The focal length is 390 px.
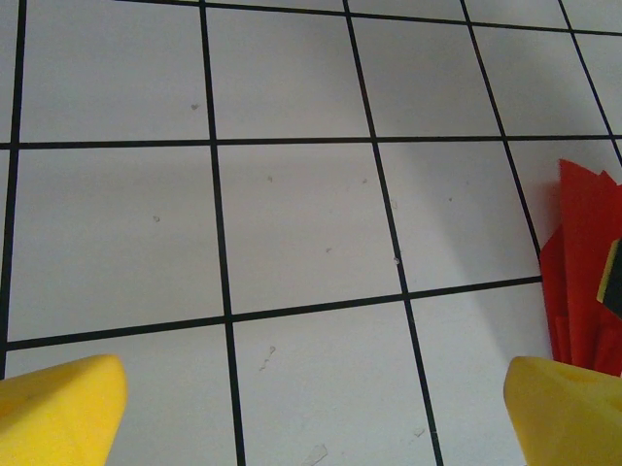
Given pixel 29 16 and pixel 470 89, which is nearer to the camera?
pixel 29 16

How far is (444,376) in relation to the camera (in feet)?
0.692

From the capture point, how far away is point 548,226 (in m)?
0.256

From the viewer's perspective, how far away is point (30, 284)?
179 millimetres

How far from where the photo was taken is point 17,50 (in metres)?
0.211

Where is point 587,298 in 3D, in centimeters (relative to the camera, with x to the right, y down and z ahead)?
(17.3, 3.9, 23.7)

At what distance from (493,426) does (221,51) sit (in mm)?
271

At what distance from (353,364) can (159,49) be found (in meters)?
0.215

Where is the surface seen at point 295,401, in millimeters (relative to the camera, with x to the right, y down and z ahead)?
(-7, 83, 191)

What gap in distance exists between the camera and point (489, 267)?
23.7 cm

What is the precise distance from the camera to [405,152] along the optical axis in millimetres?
248

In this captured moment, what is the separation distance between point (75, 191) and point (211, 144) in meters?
0.075

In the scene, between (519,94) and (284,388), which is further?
(519,94)

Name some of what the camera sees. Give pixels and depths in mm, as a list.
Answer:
- red paper (583, 272): 241 mm

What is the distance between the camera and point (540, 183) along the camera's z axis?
265mm

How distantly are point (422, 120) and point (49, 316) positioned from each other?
242mm

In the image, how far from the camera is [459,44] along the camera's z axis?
0.287 meters

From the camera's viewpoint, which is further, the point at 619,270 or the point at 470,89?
the point at 470,89
